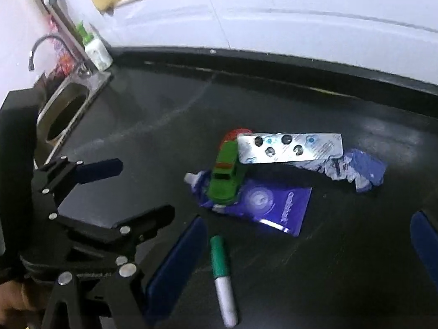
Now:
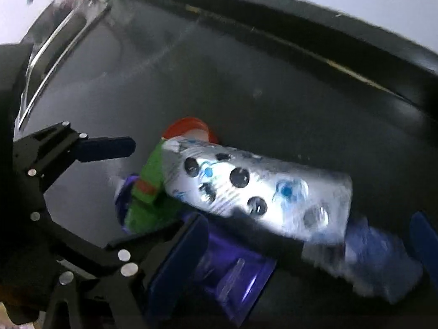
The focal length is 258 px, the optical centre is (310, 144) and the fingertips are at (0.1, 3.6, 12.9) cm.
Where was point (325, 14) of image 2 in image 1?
[317, 63]
